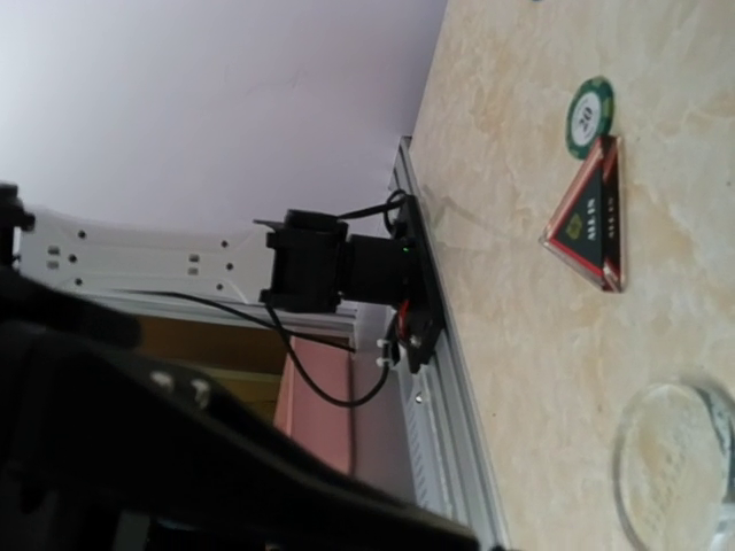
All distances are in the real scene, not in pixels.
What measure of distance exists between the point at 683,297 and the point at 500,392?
161 millimetres

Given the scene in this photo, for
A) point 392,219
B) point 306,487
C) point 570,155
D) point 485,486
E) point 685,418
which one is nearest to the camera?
point 306,487

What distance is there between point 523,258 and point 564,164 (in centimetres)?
6.3

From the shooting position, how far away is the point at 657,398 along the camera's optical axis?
0.630 feet

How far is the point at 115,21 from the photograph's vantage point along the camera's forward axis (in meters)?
0.58

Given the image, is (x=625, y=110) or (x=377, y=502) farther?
(x=625, y=110)

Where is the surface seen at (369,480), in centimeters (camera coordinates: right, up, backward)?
(0.8, -22.7, -62.9)

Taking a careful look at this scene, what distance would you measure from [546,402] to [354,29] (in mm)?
471

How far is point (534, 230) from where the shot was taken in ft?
1.04

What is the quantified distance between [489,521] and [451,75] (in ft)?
1.25

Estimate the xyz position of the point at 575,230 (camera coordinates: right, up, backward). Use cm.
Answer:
(9.8, 2.1, -25.8)

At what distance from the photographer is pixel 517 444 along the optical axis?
0.990 feet

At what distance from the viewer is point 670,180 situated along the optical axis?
0.20m

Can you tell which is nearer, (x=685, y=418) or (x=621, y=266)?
(x=685, y=418)

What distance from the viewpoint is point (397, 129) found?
687 mm

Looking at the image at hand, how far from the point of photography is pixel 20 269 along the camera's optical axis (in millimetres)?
375

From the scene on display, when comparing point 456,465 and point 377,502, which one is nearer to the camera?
point 377,502

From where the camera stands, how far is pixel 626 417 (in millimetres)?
208

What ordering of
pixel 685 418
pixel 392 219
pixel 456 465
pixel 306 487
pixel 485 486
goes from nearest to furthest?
pixel 306 487, pixel 685 418, pixel 485 486, pixel 456 465, pixel 392 219

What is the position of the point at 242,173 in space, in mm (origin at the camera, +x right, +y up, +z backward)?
(-149, 128, -720)

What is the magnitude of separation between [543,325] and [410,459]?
239mm

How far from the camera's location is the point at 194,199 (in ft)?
2.44

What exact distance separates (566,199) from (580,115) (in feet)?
0.14
